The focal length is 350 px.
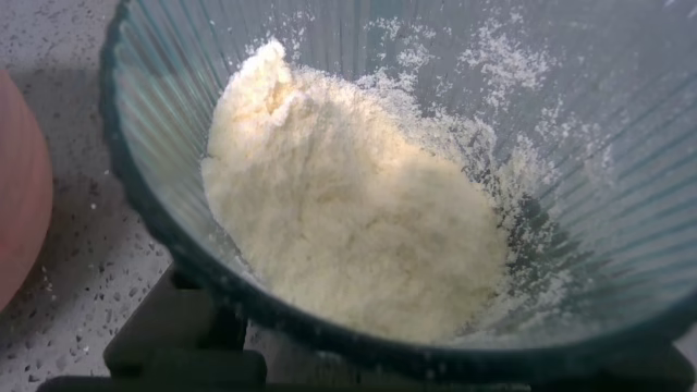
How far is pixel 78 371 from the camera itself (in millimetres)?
116

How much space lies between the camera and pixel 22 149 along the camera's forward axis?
0.326 ft

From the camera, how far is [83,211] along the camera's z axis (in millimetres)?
143

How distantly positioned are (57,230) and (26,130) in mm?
54

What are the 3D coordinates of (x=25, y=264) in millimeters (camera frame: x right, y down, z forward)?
(-98, 20, 107)

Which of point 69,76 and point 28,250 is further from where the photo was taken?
point 69,76

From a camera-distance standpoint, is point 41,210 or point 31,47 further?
point 31,47

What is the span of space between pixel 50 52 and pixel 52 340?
0.15m

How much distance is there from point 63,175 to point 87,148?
0.01 meters

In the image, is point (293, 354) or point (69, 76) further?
point (69, 76)

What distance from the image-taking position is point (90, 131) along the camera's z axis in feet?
0.53

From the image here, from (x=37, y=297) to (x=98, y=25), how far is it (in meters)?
0.15

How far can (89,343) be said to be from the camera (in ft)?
0.39

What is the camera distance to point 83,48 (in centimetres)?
18.8

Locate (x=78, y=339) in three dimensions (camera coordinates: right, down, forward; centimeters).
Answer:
(-9.2, 4.8, 12.0)

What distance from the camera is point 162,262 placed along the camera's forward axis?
5.26 inches

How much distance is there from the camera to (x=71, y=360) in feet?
0.39

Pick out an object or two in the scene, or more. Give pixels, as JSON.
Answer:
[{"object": "powder", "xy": [349, 228]}, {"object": "cup", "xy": [359, 163]}]
